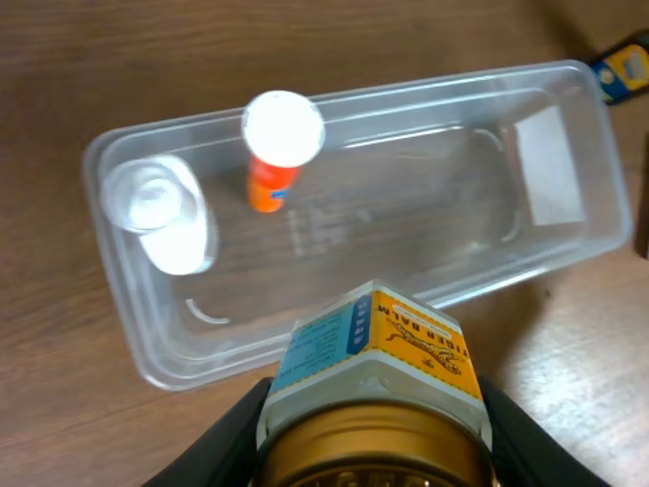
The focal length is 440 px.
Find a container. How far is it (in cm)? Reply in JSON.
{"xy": [456, 195], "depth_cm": 37.8}
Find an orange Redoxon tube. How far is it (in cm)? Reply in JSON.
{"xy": [283, 119], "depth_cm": 19.5}
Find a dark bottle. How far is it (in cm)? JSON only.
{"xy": [640, 62], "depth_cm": 37.7}
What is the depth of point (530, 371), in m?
0.393
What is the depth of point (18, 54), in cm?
28.5
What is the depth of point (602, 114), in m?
0.306
